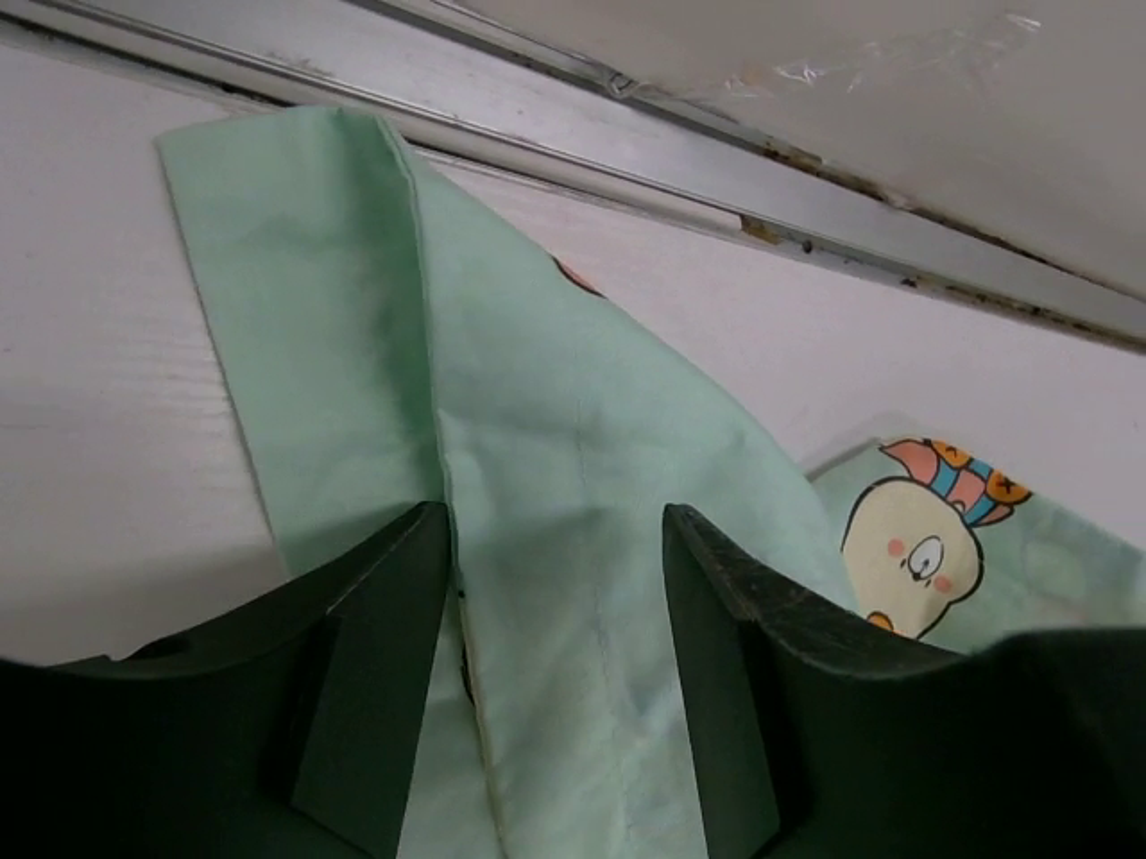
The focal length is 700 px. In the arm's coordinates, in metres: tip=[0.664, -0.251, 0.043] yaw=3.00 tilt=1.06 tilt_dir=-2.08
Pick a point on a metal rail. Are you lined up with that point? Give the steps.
Metal rail: at (718, 179)
Spot straight below the gripper: (550, 515)
Offset right in the image ≈ 0.065 m
Offset up in the image ≈ 0.094 m
Image right, in the arm's axes = (cos(yaw), sin(yaw)) = (cos(3.00), sin(3.00)) = (-0.990, 0.141)
Image up, in the arm's axes = (-sin(yaw), cos(yaw)) = (-0.141, -0.990)
Move = offset right × image right + offset up × image up = 0.065 × (-0.990, 0.141) + 0.094 × (-0.141, -0.990) = (-0.078, -0.084) m
Goal = tip + move = (0.664, -0.251) + (-0.078, -0.084) = (0.586, -0.335) m
Distance to move = √((-0.078)² + (-0.084)²) = 0.115 m
Lined up (within 0.02 m)? 0.115 ≥ 0.02, so no
